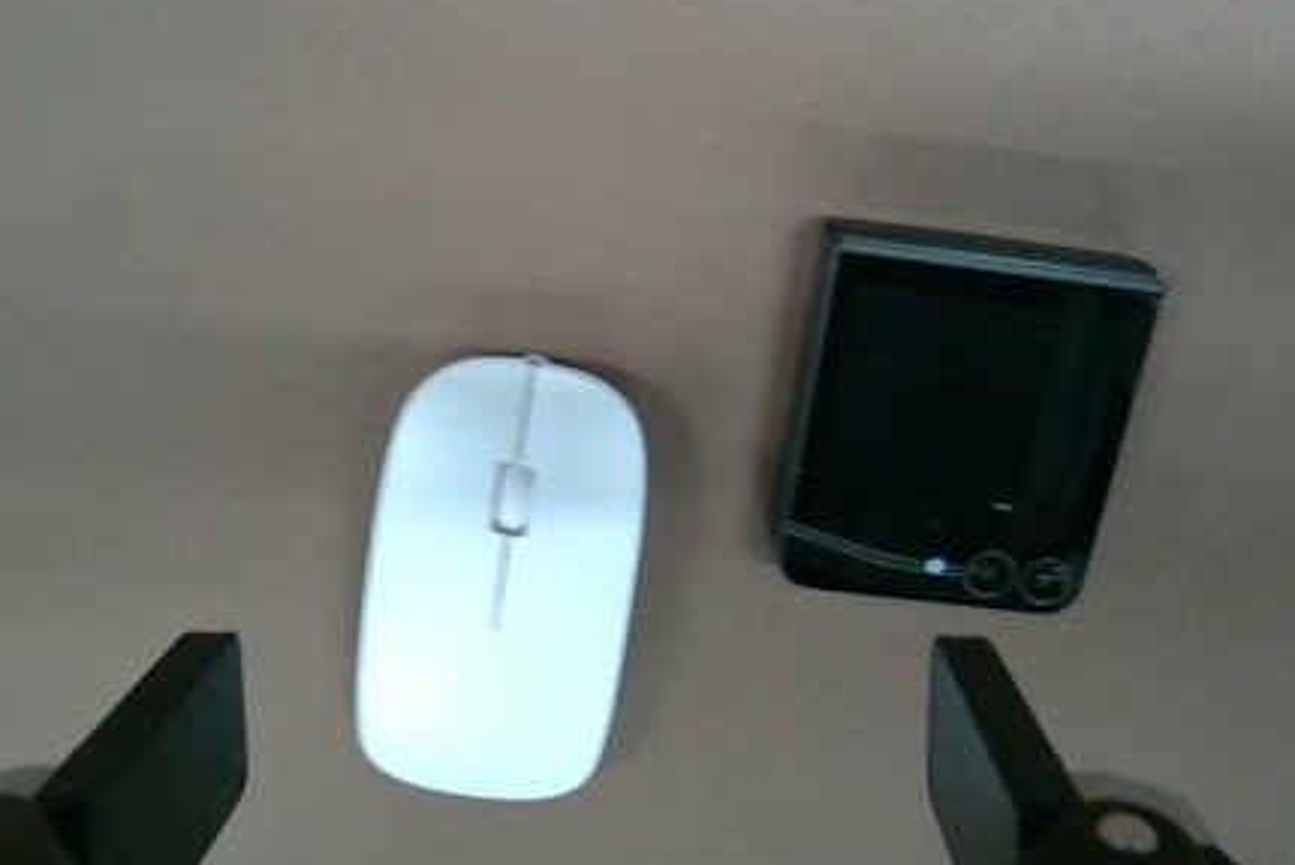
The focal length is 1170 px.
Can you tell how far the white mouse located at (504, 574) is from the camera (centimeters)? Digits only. 24.7
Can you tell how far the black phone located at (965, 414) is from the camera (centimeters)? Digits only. 25.0
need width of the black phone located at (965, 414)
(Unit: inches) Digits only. 2.8
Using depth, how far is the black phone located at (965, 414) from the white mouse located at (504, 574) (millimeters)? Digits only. 104
